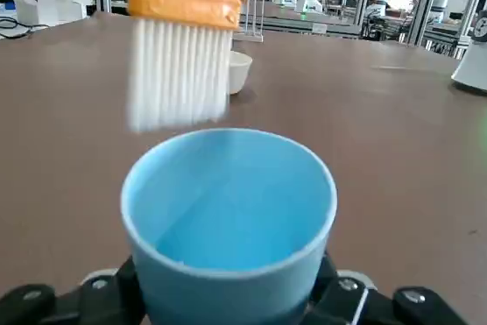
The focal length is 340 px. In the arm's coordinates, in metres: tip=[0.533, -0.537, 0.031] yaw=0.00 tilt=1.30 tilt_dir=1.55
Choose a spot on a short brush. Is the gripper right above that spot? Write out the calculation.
Short brush: at (183, 21)
Going straight down, the gripper lands at: (234, 246)
Offset right in the picture ≈ -0.026 m
Offset up in the picture ≈ 0.008 m
Picture right, in the arm's axes = (cos(yaw), sin(yaw)) = (cos(0.00), sin(0.00)) = (1.000, 0.000)
Picture up, in the arm's axes = (-sin(yaw), cos(yaw)) = (0.000, 1.000)
Move = offset right * picture right + offset up * picture up = -0.026 * (1.000, 0.000) + 0.008 * (0.000, 1.000) = (-0.026, 0.008) m
New position = tip + move = (0.533, -0.537) + (-0.026, 0.008) = (0.507, -0.529) m
Distance to move = sqrt((-0.026)^2 + 0.008^2) = 0.027 m
Lined up (within 0.02 m)? 0.027 >= 0.02, so no
